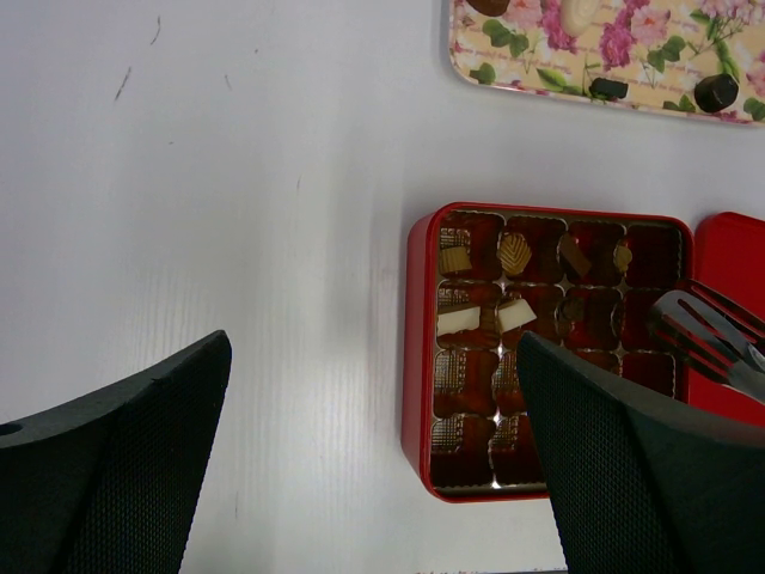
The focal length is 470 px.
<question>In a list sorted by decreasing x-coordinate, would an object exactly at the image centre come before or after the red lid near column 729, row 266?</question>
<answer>After.</answer>
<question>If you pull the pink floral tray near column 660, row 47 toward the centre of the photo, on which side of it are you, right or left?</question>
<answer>Left.</answer>
